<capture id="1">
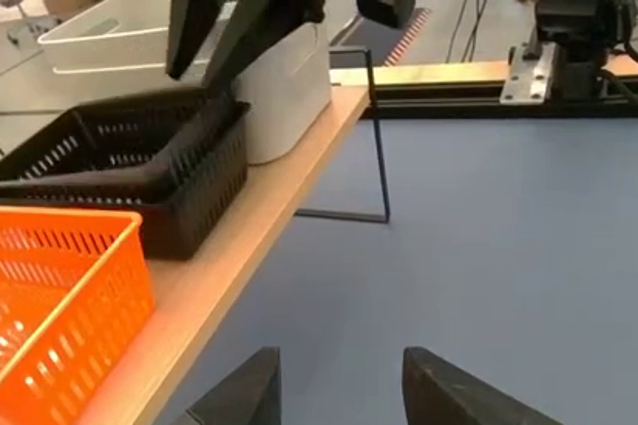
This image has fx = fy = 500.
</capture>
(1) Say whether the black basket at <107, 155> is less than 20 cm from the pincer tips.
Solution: no
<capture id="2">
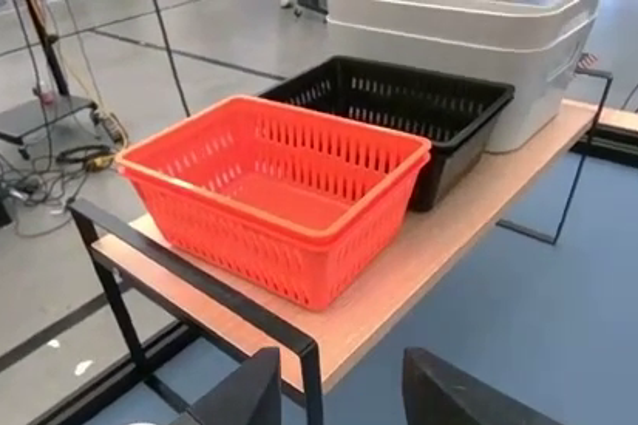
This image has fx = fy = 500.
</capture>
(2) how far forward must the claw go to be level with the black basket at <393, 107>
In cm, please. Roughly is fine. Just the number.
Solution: 34
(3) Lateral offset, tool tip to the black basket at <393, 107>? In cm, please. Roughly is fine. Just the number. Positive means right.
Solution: +7
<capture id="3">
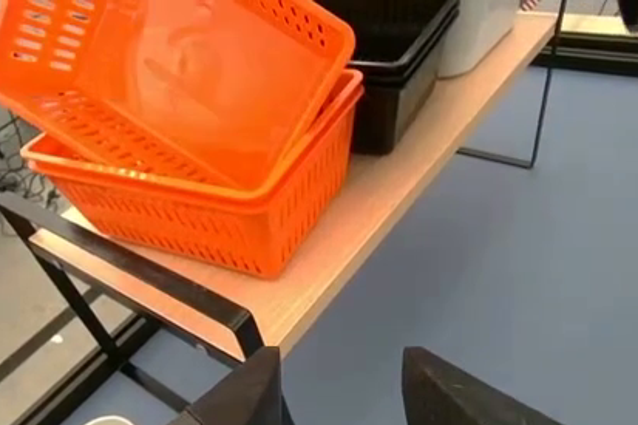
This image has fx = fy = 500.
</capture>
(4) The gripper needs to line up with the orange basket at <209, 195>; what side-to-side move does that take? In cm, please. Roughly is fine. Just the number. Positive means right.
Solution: -5
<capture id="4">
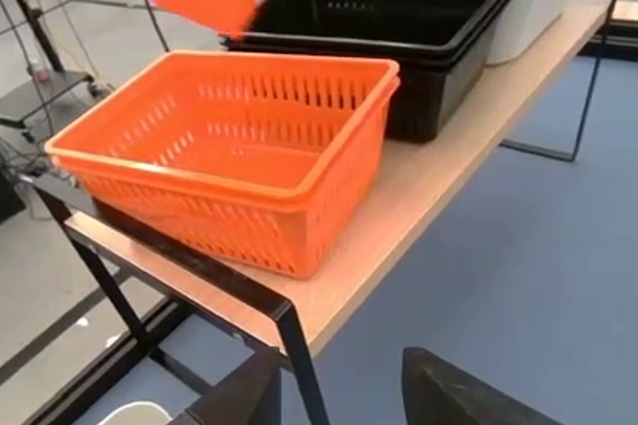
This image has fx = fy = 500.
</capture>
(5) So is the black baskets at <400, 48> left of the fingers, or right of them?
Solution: right
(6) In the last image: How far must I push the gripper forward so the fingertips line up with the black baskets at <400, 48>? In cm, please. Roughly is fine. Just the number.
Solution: 19
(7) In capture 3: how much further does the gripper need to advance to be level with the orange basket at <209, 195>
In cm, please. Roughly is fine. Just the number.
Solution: 11
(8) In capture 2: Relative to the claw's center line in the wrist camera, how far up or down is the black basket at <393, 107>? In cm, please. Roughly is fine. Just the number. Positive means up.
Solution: +5
